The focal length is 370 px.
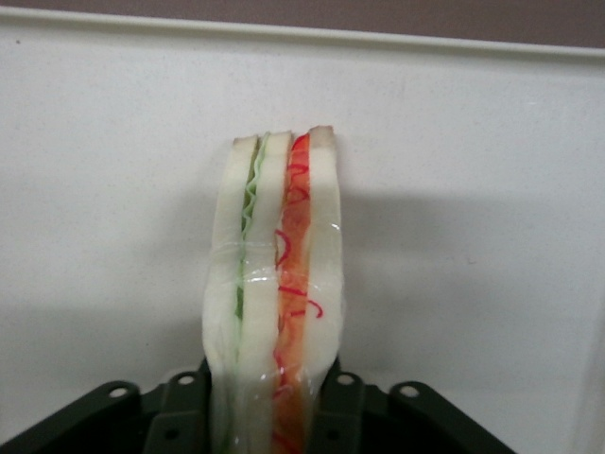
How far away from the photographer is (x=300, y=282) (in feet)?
0.413

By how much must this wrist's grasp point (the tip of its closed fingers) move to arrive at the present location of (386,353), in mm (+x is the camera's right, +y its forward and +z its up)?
(59, 47, -17)

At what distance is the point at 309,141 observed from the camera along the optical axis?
0.530 feet

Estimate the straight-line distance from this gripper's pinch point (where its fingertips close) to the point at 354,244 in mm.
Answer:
67

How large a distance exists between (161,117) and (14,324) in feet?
0.449

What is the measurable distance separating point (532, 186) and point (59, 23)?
0.242 m

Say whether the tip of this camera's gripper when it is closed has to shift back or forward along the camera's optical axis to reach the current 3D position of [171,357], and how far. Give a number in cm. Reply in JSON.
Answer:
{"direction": "forward", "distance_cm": 4.0}

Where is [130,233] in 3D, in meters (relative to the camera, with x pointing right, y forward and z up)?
(-0.089, 0.187, -0.001)

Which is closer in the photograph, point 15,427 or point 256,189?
point 256,189

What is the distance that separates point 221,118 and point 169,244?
69mm

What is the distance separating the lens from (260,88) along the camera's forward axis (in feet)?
0.571

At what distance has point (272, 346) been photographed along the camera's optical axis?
0.119m

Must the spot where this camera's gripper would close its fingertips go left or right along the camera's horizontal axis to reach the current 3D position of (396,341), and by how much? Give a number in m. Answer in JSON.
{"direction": "right", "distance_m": 0.064}

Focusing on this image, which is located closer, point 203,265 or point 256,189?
point 256,189

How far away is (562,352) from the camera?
216 mm

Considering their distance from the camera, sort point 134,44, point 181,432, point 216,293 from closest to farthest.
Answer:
point 181,432 → point 216,293 → point 134,44

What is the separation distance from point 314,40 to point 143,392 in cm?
20.8

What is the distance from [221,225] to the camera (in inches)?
5.48

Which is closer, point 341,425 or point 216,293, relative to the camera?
point 341,425

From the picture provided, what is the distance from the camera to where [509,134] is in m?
0.185

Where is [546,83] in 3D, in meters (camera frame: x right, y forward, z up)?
(0.120, 0.180, 0.073)

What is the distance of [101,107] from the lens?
0.172 metres

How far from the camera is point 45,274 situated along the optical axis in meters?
0.190

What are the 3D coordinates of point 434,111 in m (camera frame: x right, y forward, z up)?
(0.064, 0.180, 0.060)

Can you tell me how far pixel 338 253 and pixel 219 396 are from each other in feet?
0.201

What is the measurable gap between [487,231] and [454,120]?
6.2 cm

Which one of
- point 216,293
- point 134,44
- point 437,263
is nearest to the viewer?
point 216,293
